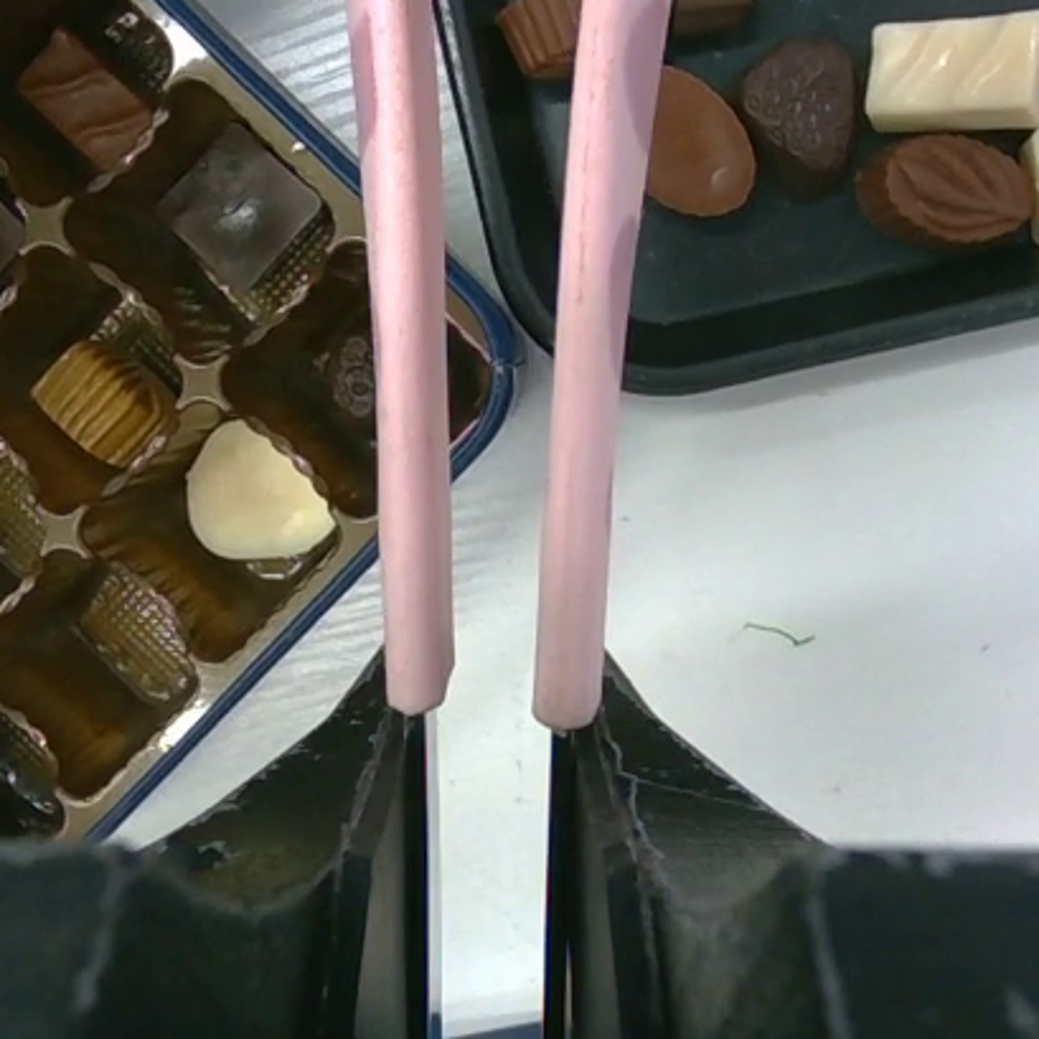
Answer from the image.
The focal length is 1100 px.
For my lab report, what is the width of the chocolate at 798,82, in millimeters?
23 millimeters wide.
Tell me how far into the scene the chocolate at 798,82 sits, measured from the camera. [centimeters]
Maybe 23.0 centimeters.
